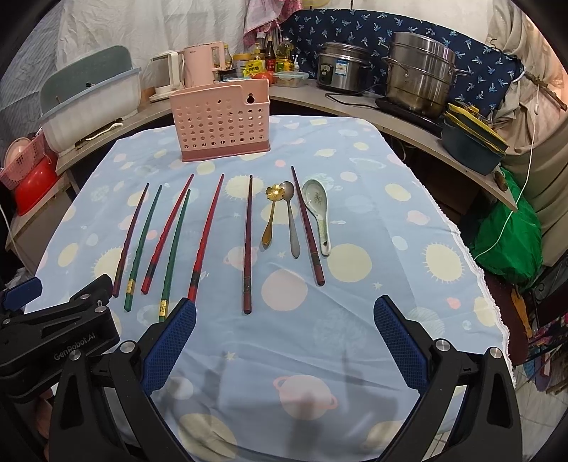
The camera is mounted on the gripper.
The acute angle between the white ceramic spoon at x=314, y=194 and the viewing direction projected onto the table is 8 degrees.
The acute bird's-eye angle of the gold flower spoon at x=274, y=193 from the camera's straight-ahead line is 2 degrees.
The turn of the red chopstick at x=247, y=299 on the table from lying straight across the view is 86 degrees.
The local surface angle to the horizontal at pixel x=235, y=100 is 87 degrees.
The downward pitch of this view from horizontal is 45 degrees.
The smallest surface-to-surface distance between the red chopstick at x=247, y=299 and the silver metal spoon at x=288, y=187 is 4.3 centimetres.
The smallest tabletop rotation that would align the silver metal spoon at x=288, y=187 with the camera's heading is 5 degrees.
